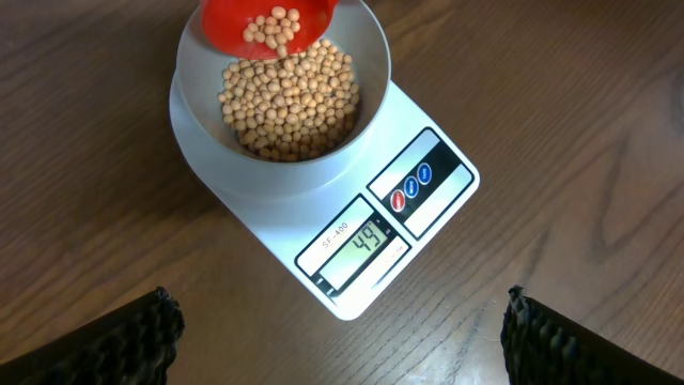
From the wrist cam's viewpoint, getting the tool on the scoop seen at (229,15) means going up.
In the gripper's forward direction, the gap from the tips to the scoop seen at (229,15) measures 5.6 inches.
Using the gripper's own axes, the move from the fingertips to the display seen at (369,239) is 0.7 inches to the right, 2.6 inches down and 5.5 inches forward.
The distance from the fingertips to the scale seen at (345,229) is 6.0 inches.
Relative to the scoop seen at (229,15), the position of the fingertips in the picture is lower.
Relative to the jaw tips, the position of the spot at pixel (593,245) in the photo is higher.
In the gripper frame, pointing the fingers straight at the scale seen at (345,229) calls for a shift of 0.1 inches to the right and 2.3 inches down.
